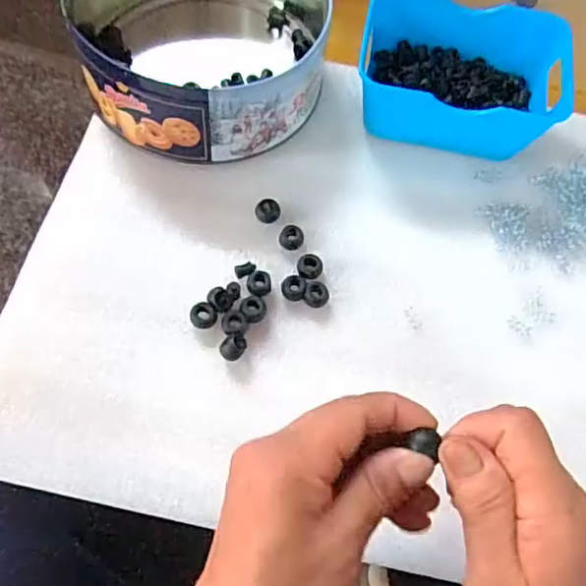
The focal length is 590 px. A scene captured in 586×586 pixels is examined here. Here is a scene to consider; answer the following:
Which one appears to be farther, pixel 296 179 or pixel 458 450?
pixel 296 179

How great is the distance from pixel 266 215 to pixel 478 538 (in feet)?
0.87

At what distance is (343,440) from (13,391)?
0.22 m

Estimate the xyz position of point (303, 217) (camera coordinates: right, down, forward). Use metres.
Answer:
(0.008, -0.056, 0.434)

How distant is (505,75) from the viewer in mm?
467

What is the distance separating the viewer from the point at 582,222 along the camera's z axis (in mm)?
441

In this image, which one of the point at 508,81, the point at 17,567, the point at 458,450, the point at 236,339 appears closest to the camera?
the point at 458,450

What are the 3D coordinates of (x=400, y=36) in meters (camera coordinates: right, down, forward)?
(0.088, -0.209, 0.478)

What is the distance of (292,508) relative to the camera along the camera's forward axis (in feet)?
0.73

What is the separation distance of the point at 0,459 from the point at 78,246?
14.6 cm

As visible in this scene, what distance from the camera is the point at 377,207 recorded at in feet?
1.45

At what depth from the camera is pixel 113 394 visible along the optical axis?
37.0 centimetres

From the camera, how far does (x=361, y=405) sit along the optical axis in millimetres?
245

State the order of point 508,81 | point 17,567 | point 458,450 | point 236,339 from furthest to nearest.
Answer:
point 508,81 > point 17,567 > point 236,339 > point 458,450

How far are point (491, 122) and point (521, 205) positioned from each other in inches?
2.94

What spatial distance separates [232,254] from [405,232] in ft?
0.42

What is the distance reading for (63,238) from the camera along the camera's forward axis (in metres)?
0.40

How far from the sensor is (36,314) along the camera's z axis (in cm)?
37.6

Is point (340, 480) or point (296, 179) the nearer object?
point (340, 480)

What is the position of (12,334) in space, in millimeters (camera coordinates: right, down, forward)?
(-175, 26, 366)

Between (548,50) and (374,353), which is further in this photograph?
(548,50)

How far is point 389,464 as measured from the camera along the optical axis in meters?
0.25

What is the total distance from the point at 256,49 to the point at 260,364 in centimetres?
28.2
